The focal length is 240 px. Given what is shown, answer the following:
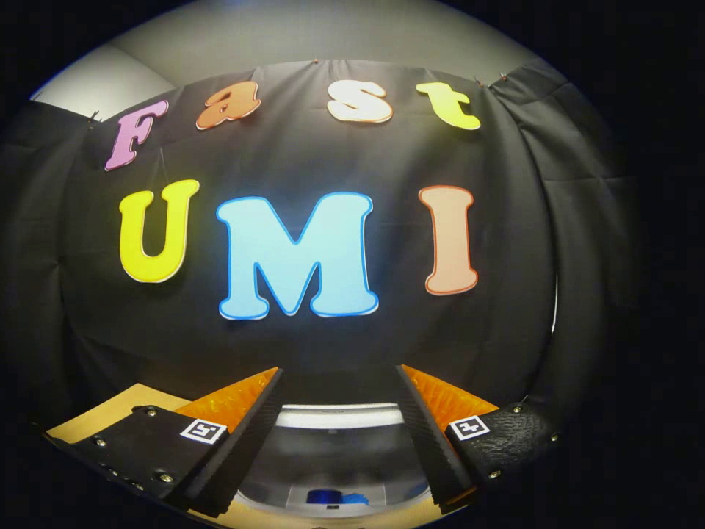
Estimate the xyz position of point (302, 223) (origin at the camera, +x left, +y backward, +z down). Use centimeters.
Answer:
(10.7, -48.8, -9.9)

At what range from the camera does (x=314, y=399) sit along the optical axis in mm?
483

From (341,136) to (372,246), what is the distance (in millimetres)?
332

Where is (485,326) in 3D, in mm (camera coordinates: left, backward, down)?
(-351, -528, 182)

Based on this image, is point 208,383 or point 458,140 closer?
point 208,383

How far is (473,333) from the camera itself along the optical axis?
52.5 cm

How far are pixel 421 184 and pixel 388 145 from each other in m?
0.14

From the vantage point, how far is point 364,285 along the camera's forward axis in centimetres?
49.4

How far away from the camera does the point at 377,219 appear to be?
0.51m

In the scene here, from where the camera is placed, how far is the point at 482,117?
570mm

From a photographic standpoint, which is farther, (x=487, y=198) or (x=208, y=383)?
(x=487, y=198)

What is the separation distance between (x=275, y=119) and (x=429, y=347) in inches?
30.76

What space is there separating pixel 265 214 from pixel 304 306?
0.793ft

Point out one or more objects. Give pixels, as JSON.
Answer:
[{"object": "bin", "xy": [331, 459]}]

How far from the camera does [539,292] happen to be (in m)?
0.53

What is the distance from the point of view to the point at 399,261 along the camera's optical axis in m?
0.51

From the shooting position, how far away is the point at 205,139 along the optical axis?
1.542 ft
